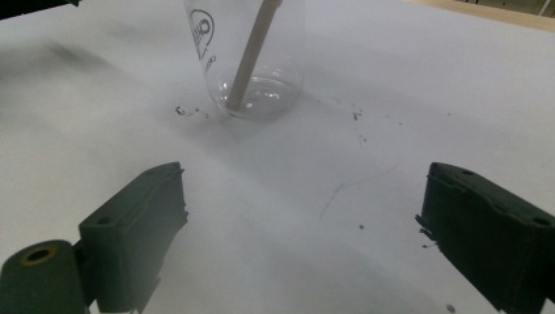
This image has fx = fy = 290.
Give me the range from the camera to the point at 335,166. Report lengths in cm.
17.2cm
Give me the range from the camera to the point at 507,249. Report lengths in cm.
6.6cm
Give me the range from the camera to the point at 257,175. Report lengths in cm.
17.0cm
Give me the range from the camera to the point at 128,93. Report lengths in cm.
24.1cm
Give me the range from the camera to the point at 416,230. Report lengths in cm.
14.0cm
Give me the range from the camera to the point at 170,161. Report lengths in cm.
18.2cm
